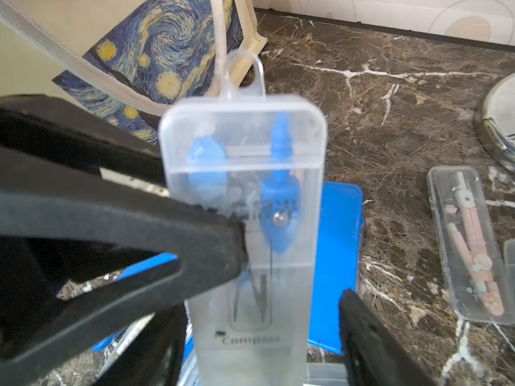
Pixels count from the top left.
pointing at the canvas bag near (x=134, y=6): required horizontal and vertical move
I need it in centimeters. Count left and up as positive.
[+11.4, +10.9]

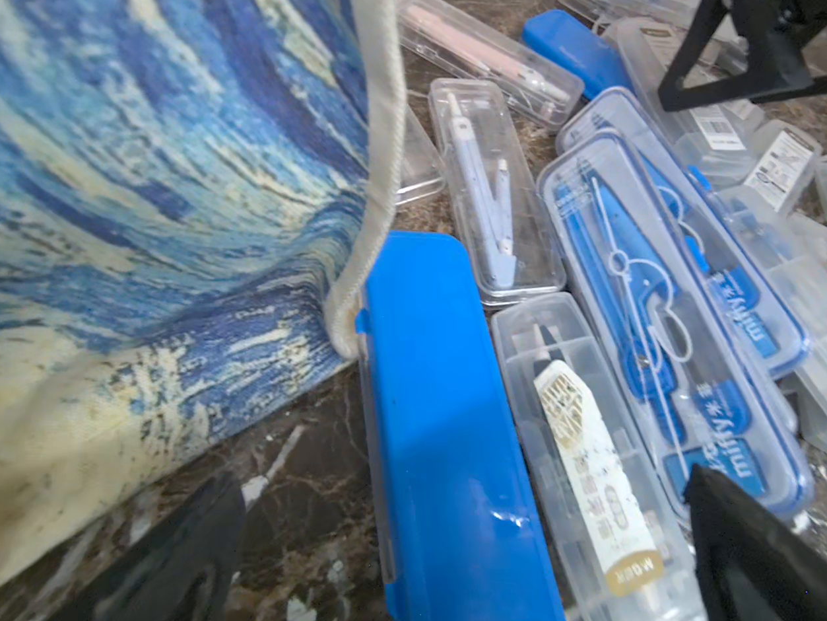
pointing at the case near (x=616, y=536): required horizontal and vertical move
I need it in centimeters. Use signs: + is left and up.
[-5.1, -6.1]

